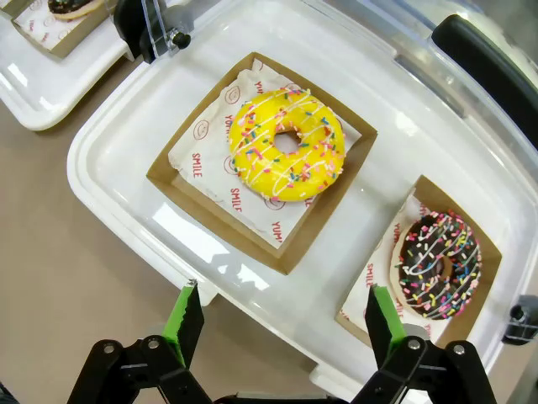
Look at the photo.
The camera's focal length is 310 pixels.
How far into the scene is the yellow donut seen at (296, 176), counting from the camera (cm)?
roughly 22.4 centimetres

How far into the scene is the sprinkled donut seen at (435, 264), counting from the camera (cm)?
roughly 22.0 centimetres

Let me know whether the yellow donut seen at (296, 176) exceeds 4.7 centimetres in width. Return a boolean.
true

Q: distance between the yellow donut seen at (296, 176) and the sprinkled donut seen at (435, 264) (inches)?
roughly 5.3 inches

